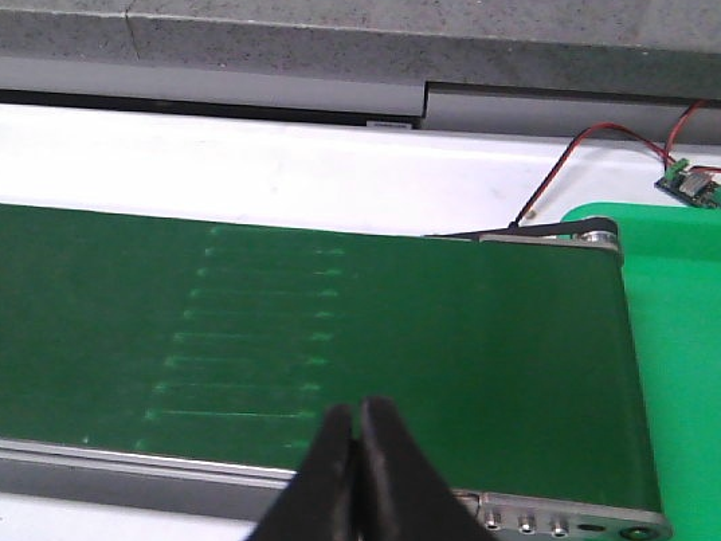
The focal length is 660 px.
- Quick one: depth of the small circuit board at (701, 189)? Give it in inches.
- 19.4 in
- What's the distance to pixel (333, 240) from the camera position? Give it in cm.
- 38.1 cm
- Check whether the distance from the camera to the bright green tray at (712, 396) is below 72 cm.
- Yep
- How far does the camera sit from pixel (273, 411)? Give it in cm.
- 31.3 cm
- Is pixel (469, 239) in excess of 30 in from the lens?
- Nope
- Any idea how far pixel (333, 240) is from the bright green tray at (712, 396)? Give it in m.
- 0.235 m
